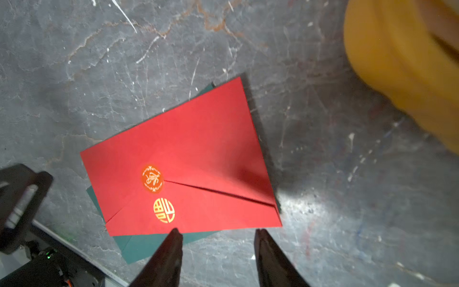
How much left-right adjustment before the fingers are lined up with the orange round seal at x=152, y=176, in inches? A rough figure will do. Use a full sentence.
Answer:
The lateral offset of the orange round seal at x=152, y=176 from the gripper fingertips is 3 inches to the left.
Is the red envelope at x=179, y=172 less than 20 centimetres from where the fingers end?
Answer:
yes
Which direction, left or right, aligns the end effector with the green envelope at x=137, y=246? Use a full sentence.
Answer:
Compared with the jaws, the green envelope at x=137, y=246 is off to the left.
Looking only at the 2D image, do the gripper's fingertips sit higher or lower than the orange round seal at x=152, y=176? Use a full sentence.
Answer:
The gripper's fingertips are lower in the 2D image.
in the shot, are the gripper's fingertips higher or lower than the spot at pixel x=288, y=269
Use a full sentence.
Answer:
The gripper's fingertips are higher in the shot.
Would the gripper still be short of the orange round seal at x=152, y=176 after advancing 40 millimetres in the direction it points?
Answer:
yes
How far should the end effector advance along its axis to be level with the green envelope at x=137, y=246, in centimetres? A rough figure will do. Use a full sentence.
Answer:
The forward offset of the green envelope at x=137, y=246 from the gripper's fingertips along the approach axis is 6 centimetres.
